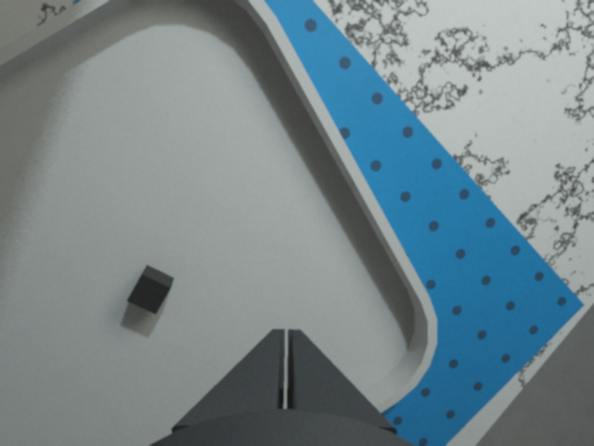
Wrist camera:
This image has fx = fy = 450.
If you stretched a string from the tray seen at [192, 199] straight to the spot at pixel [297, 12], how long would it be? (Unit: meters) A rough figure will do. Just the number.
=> 0.13
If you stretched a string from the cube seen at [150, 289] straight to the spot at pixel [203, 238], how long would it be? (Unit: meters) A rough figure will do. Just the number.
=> 0.04
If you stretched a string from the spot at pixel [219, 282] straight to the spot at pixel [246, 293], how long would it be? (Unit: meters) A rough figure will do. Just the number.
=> 0.02
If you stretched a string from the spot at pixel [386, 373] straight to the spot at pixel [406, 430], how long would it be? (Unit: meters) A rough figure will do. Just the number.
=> 0.05
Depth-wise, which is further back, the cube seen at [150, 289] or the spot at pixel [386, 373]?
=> spot at pixel [386, 373]
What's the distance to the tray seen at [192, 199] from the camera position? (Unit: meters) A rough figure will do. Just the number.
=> 0.27
